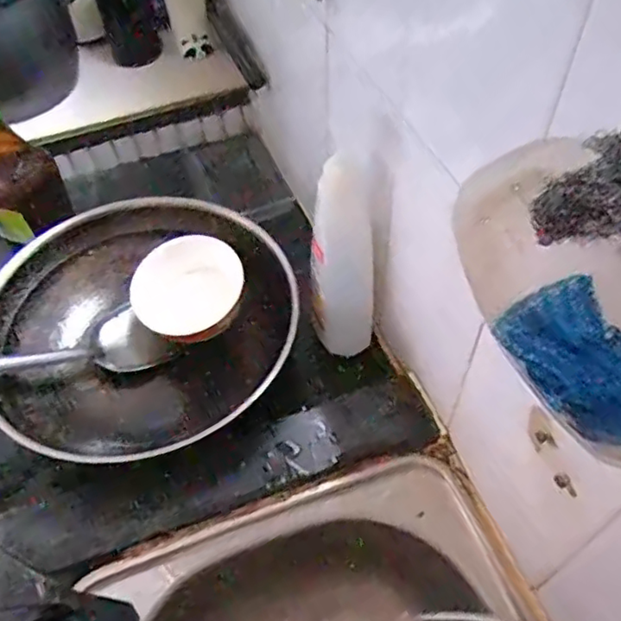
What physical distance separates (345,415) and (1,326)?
0.389 meters

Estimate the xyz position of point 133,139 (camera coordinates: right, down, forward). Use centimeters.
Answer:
(-25.5, -24.6, 86.4)

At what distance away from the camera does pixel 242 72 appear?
852 millimetres

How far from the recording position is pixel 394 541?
54.6 centimetres

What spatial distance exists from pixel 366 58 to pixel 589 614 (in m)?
0.582

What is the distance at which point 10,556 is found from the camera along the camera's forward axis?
0.539 m

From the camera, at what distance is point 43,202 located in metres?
0.860

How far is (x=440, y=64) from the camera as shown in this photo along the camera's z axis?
75.0cm

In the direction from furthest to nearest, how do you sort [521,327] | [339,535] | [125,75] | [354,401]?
[125,75] > [354,401] > [339,535] > [521,327]

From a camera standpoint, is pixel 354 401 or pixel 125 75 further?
pixel 125 75

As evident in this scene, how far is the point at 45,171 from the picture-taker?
0.797 meters

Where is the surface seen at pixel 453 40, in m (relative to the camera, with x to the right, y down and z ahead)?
(0.168, -0.321, 0.732)

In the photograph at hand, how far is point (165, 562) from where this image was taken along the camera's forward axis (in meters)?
0.544

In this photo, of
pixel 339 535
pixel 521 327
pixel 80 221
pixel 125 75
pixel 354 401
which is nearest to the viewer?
pixel 521 327

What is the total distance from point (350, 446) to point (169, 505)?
0.596 feet

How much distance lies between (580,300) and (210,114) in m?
0.715

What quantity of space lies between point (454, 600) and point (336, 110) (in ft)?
1.785

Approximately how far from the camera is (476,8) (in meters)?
0.713

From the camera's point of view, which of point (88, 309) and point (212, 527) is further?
point (88, 309)

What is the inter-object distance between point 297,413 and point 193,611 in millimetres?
201

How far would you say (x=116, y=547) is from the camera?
54.8cm

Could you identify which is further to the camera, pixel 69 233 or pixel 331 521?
pixel 69 233

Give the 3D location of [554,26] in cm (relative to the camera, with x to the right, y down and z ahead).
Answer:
(29.3, -34.3, 75.2)
